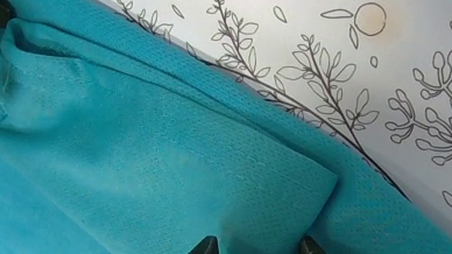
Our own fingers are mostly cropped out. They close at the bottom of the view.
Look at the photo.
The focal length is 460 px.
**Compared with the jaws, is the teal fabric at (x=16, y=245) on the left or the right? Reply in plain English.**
Left, judging by the image.

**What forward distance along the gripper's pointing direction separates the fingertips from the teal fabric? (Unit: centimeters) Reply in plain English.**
5.4 centimetres more.

